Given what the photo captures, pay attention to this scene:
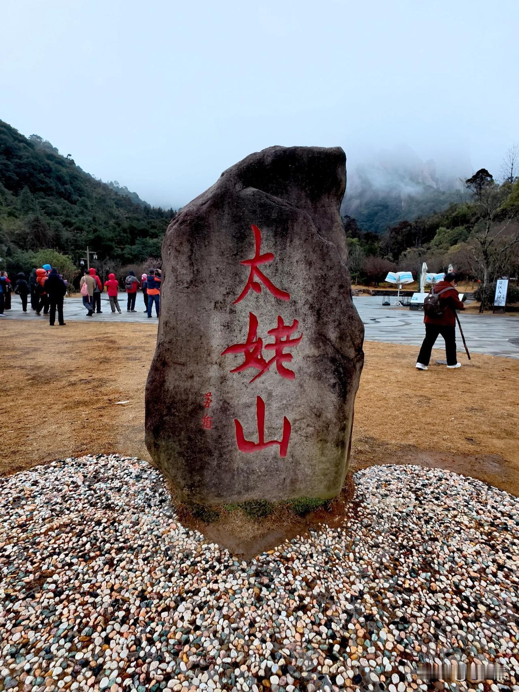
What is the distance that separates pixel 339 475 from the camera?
2605 millimetres

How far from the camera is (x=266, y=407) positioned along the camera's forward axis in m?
2.50

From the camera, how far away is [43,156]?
5231 cm

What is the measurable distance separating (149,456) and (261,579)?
1.79m

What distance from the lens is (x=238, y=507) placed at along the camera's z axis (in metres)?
2.57

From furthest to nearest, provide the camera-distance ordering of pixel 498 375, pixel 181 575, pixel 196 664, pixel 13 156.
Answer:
pixel 13 156, pixel 498 375, pixel 181 575, pixel 196 664

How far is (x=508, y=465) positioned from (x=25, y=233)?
1524 inches

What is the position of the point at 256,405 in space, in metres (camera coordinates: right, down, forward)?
(-0.02, 0.41, 2.49)

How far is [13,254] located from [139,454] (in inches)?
1223

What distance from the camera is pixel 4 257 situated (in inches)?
1054

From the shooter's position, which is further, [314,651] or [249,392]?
[249,392]

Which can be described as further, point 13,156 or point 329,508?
point 13,156

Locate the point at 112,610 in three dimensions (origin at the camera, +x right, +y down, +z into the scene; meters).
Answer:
(-0.76, 1.37, 1.90)

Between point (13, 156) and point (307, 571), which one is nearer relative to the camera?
point (307, 571)

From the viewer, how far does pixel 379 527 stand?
102 inches

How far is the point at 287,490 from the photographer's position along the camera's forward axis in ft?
8.48

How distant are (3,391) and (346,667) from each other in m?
5.57

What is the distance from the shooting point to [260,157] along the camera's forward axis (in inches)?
100.0

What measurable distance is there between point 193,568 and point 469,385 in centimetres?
552

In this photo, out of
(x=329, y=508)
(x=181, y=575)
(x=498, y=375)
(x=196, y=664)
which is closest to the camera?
(x=196, y=664)

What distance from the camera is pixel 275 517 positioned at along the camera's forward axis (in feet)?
8.38

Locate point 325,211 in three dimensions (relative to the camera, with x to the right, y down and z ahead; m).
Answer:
(0.48, -0.97, 2.65)

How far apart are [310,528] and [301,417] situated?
0.77m
